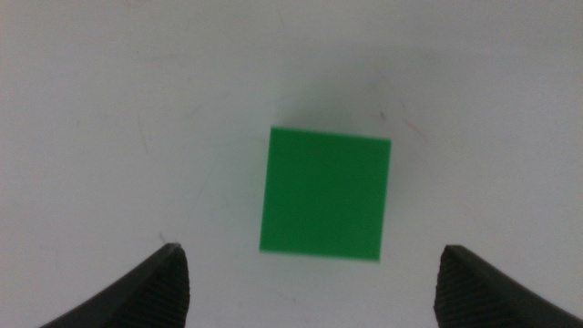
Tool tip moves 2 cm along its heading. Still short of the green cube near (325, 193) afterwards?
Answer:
Yes.
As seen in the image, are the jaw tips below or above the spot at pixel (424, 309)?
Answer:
Above.
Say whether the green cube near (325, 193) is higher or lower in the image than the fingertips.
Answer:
Higher.
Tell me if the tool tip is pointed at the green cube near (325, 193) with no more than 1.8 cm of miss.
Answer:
Yes.
